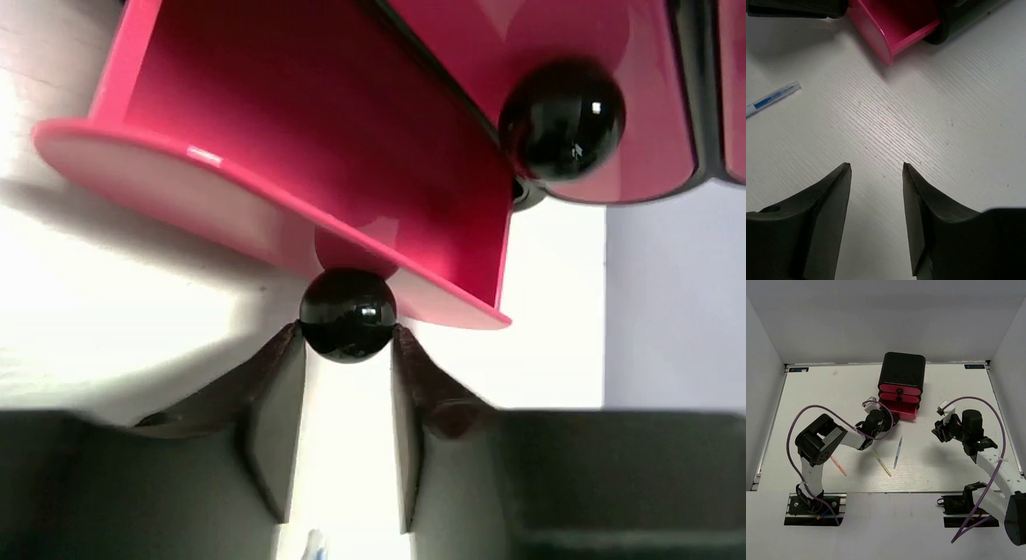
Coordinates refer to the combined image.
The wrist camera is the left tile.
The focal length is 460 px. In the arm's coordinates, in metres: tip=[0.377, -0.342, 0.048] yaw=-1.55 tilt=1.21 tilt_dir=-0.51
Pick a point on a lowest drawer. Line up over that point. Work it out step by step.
Lowest drawer: pixel (292, 129)
Spot straight below the gripper: (348, 336)
Error right in the picture ≈ -0.014 m
Error up in the picture ≈ 0.067 m
Picture right, in the arm's axes = (cos(yaw), sin(yaw)) = (cos(-1.55), sin(-1.55)) = (0.021, -1.000)
Picture up, in the arm's axes = (-sin(yaw), cos(yaw)) = (1.000, 0.021)
Move = error right × picture right + error up × picture up = -0.014 × (0.021, -1.000) + 0.067 × (1.000, 0.021) = (0.067, 0.015) m
New position = tip + move = (0.377, -0.342) + (0.067, 0.015) = (0.444, -0.327) m
Distance to move = √(0.067² + 0.015²) = 0.069 m
Lined up before the move (within 0.02 m)? 0.069 ≥ 0.02, so no
